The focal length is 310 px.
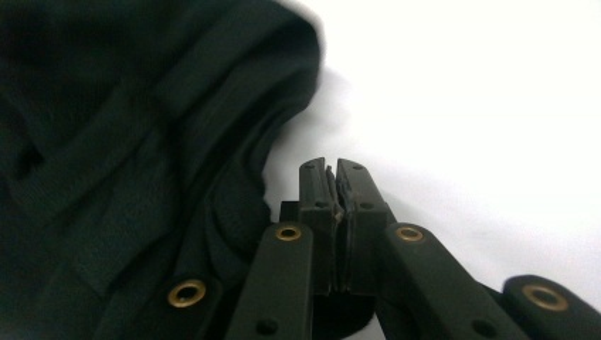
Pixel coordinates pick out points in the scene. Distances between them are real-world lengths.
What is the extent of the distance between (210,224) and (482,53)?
169mm

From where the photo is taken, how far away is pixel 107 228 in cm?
10.2

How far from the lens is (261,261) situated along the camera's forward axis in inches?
2.47

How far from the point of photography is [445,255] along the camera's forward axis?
6.3 centimetres

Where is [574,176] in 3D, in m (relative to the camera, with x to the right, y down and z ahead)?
(0.118, 0.003, 0.131)

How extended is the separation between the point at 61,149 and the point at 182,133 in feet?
0.13

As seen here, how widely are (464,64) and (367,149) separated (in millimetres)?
78

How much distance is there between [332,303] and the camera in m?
0.09

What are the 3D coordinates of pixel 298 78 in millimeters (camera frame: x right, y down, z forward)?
(-1, -37, 125)

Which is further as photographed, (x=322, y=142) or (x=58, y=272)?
(x=322, y=142)

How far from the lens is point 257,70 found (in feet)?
0.39

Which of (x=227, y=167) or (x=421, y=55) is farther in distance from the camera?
(x=421, y=55)

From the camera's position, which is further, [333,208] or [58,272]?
[58,272]

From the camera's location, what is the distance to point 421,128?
0.15 m

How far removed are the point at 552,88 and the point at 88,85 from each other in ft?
0.67

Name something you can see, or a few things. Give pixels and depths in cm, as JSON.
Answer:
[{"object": "cloth", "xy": [141, 142], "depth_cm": 10.7}]

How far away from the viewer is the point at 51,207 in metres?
0.10

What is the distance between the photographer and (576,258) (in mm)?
115
